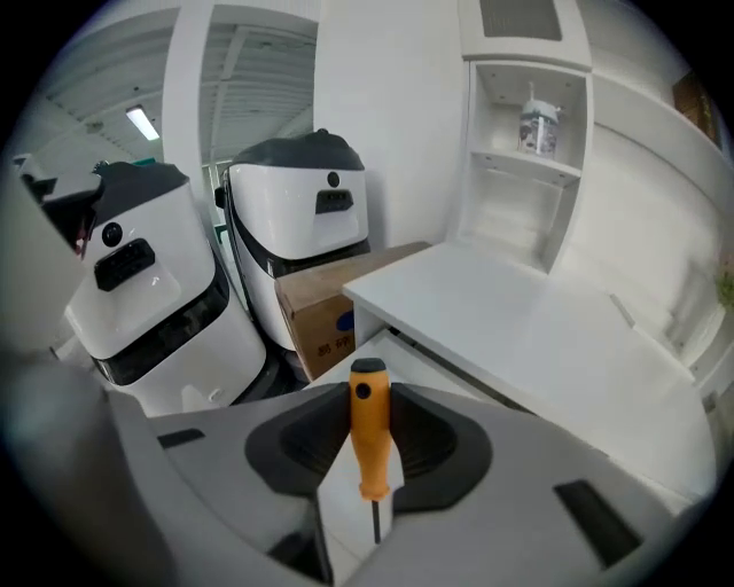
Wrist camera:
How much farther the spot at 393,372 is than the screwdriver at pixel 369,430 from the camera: 18.4 centimetres.
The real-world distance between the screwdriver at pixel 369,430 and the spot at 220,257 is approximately 73.6 centimetres.
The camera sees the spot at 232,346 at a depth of 53.2 centimetres.
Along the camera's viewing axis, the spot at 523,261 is 36.5 centimetres out.
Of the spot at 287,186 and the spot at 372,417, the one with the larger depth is the spot at 287,186.
